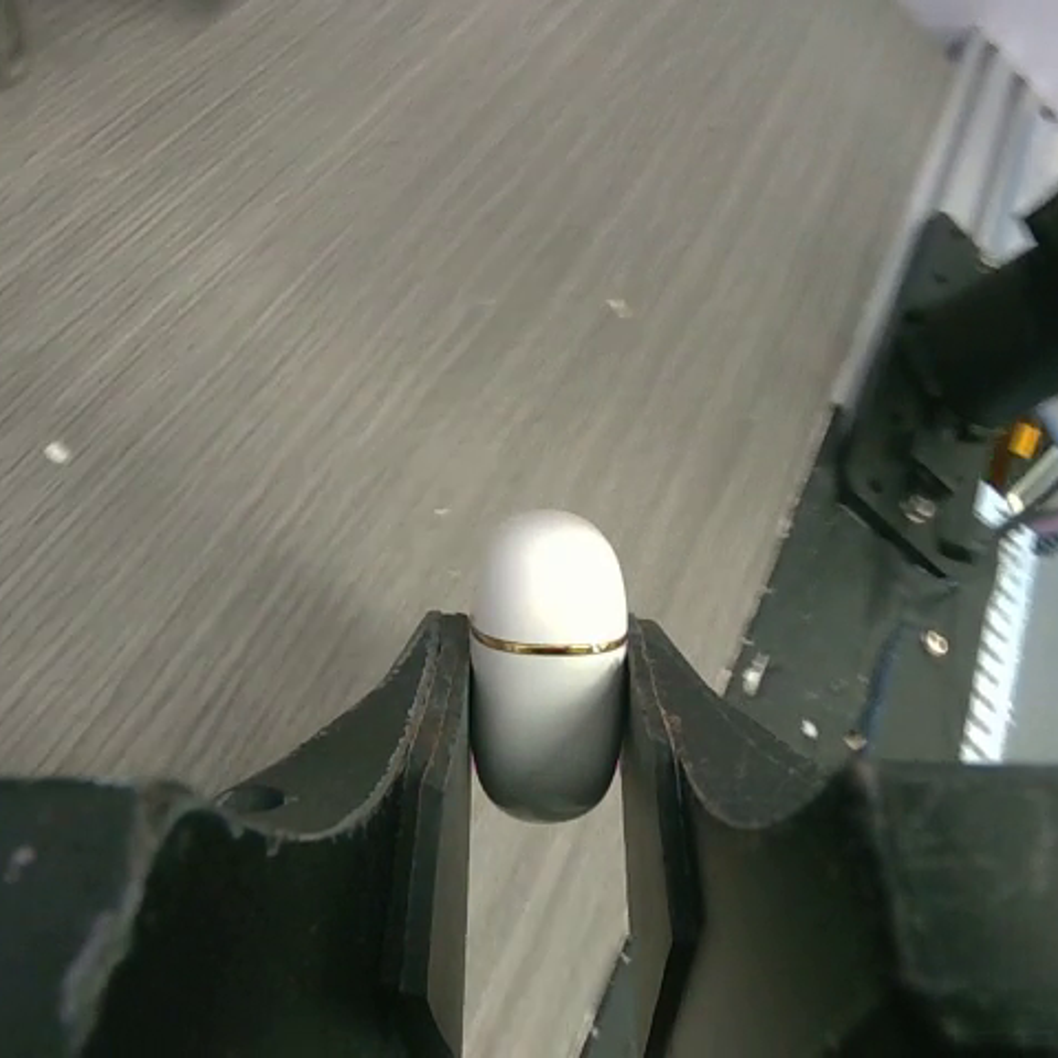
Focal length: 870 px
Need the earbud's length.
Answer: 4.4 cm
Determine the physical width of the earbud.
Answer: 2.1 cm
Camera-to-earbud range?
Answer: 11.6 cm
